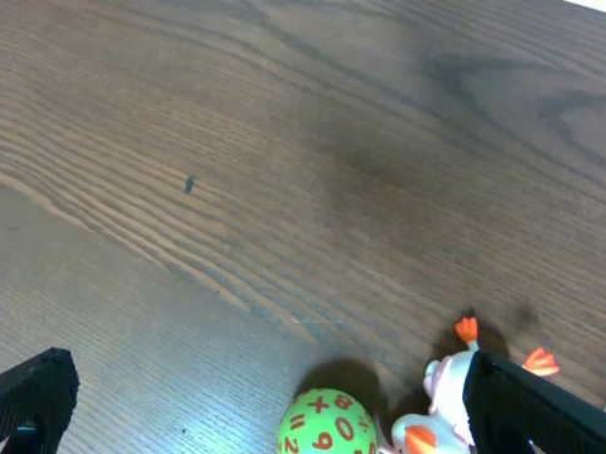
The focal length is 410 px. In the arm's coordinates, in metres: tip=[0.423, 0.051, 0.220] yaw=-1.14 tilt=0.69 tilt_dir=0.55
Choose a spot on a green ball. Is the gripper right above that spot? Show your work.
Green ball: pixel (326, 426)
Spot straight below the gripper: (290, 338)
Gap right in the image ≈ 0.024 m
Gap up in the image ≈ -0.051 m
Image right, in the arm's axes = (cos(yaw), sin(yaw)) = (cos(-1.14), sin(-1.14)) = (0.418, -0.909)
Image up, in the arm's axes = (-sin(yaw), cos(yaw)) = (0.909, 0.418)
Move = gap right × image right + gap up × image up = 0.024 × (0.418, -0.909) + (-0.051) × (0.909, 0.418) = (-0.036, -0.043) m
Target = tip + move = (0.423, 0.051) + (-0.036, -0.043) = (0.387, 0.008) m
Length of the move = √((-0.036)² + (-0.043)²) = 0.056 m
Lined up (within 0.02 m)? 0.056 ≥ 0.02, so no
